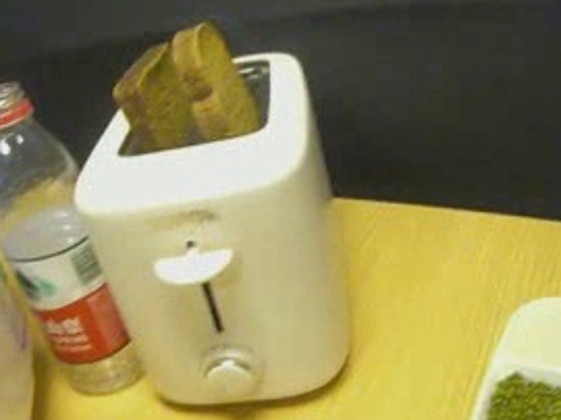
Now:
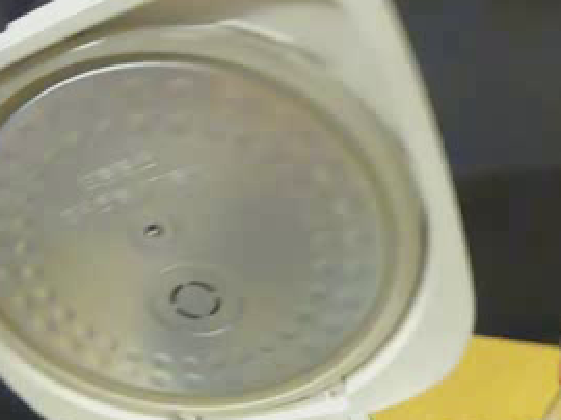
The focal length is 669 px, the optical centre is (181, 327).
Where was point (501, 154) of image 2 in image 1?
[98, 33]
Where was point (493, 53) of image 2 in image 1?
out of view
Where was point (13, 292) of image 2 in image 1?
out of view
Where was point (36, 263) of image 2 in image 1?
out of view
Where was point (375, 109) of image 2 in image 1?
out of view
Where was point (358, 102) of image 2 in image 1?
out of view
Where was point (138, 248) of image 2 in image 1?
out of view
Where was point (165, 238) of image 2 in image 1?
out of view
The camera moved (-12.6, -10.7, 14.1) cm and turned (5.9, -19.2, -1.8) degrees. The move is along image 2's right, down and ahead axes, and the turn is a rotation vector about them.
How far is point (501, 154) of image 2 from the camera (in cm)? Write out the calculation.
Match in image 1: (98, 33)
Lens distortion: too large to triangulate
Depth ≈ 48.7 cm
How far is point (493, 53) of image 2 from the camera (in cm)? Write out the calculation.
Match in image 1: out of view, so can't triangulate
Depth ≈ 43.7 cm
